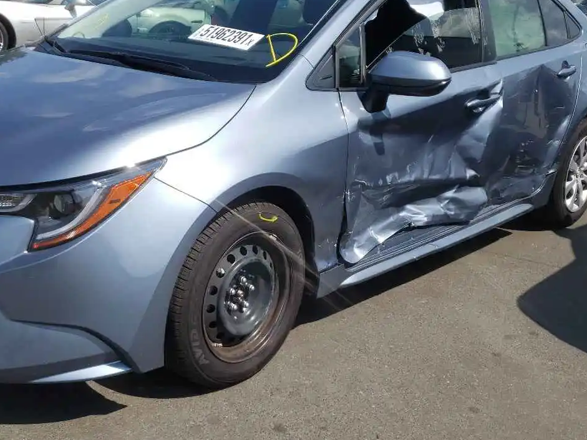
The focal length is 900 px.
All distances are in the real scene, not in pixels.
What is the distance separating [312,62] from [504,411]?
1576 mm

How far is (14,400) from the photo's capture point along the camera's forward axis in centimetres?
325

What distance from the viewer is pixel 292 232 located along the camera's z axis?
3530mm

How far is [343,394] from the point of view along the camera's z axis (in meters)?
3.56

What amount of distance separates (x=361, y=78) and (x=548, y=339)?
1522 mm

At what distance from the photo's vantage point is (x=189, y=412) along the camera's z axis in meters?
3.30

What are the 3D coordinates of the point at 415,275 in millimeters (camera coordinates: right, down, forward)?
(659, 303, 4922)

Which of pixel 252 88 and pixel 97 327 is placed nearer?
pixel 97 327

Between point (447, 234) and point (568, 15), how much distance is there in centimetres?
198

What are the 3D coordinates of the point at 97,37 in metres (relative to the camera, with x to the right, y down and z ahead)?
(-0.93, -0.87, 4.20)

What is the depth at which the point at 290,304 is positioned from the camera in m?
3.66

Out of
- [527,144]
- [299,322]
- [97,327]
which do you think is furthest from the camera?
[527,144]

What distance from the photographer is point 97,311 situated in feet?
9.46

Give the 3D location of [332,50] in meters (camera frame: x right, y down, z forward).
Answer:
(0.16, -0.70, 3.74)

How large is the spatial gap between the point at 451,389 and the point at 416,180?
0.99 metres

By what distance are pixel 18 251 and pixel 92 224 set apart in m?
0.25

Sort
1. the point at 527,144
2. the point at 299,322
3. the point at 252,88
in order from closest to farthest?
the point at 252,88, the point at 299,322, the point at 527,144

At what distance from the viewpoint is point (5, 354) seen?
284cm

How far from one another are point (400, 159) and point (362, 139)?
318mm

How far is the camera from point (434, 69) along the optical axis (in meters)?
3.77

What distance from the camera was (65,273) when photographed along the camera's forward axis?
2801mm

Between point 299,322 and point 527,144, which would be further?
point 527,144

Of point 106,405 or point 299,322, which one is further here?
point 299,322
